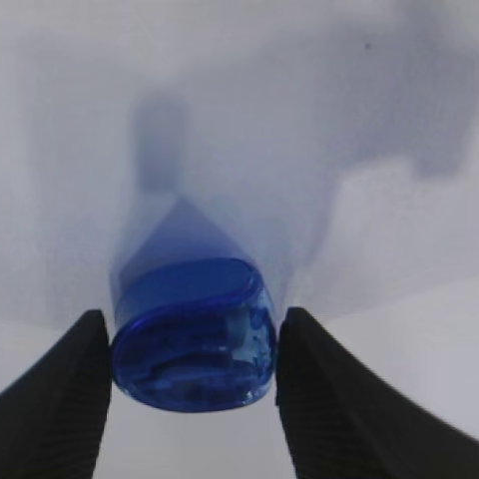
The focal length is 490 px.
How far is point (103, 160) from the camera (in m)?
0.109
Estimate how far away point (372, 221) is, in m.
0.119
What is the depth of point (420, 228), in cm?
12.0
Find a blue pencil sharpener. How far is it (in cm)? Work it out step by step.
Pixel: (195, 344)
Endpoints: (116, 334), (275, 334)
Span in pixels = 275 - 116 = 159 px
Actual span: about 3.7 cm
Distance = focal length * actual span / span in pixels = 490 * 3.7 / 159 = 11.4 cm
